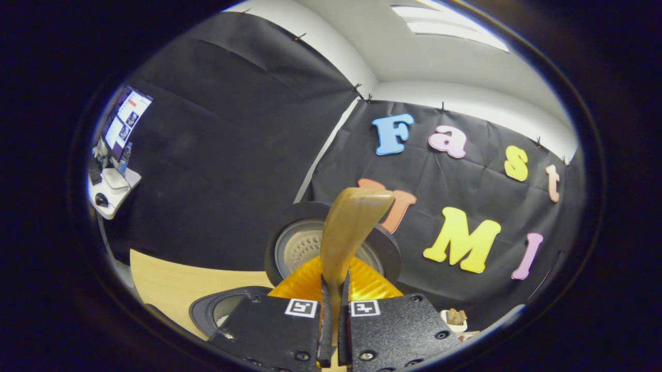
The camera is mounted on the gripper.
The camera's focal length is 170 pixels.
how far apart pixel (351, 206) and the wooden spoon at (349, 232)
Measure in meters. 0.017 m
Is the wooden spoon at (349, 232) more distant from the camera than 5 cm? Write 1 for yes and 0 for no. 1
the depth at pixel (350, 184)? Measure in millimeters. 835 mm
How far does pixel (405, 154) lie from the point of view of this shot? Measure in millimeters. 806 mm
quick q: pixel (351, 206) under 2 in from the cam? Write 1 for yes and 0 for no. 0
